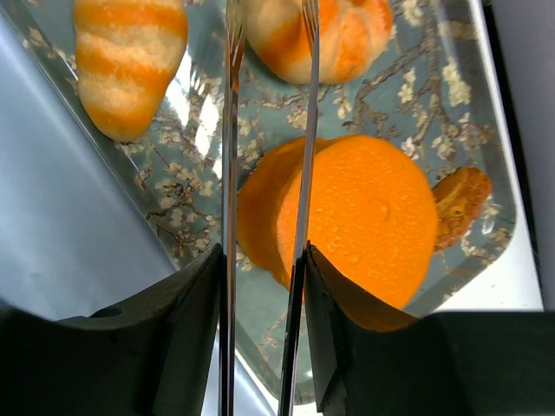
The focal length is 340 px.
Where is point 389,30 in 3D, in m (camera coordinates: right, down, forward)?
(0.080, -0.130, 0.240)

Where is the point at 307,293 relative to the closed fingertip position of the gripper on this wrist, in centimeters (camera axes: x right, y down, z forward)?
(1.7, 1.3, -2.5)

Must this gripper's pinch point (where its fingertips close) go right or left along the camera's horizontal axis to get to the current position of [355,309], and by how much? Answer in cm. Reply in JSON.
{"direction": "right", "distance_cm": 2.4}

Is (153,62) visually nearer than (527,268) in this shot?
Yes

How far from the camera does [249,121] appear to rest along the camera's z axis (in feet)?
0.809

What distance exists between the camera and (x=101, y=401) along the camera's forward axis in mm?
52

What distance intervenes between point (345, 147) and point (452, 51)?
19.1 centimetres

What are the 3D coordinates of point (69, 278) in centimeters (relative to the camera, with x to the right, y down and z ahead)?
(-14.1, 4.4, 22.8)

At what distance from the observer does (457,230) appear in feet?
0.969

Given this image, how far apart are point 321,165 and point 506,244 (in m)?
0.285

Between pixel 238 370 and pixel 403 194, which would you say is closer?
pixel 403 194

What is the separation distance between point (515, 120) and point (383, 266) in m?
0.279

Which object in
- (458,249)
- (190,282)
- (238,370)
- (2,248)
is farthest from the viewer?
(458,249)

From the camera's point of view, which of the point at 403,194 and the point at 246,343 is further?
the point at 246,343

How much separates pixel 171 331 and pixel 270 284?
212 millimetres

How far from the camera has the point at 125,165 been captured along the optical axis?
223 millimetres

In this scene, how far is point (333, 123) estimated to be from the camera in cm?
26.9

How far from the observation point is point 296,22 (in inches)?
7.72

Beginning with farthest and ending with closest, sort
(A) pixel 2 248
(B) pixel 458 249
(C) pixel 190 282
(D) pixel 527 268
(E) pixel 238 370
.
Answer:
(D) pixel 527 268
(B) pixel 458 249
(E) pixel 238 370
(A) pixel 2 248
(C) pixel 190 282

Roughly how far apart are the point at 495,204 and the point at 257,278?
267 millimetres

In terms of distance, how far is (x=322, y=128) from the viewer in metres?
0.267

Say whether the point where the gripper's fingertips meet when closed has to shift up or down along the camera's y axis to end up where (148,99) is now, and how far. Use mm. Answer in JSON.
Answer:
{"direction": "up", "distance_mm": 83}

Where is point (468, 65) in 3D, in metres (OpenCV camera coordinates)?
(0.171, -0.132, 0.301)

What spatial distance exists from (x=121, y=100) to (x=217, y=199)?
0.092m

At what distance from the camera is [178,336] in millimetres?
80

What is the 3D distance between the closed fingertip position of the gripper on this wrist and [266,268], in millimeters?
93

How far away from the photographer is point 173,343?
0.076 meters
